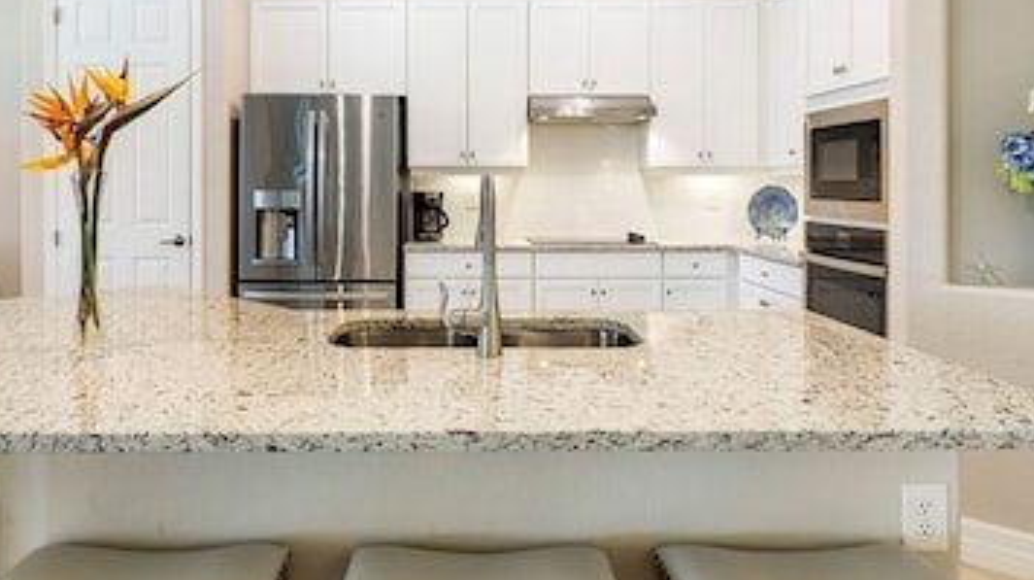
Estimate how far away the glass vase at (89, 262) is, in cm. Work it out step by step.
Endpoints: (90, 164), (84, 341)
Physical size ≈ 36.8 cm
Apparent size = √((90 - 84)² + (341 - 164)²) = 177 px
Focal length ≈ 850 px
Distance = focal length × physical size / apparent size = 850 × 36.8 / 177 = 176.7 cm
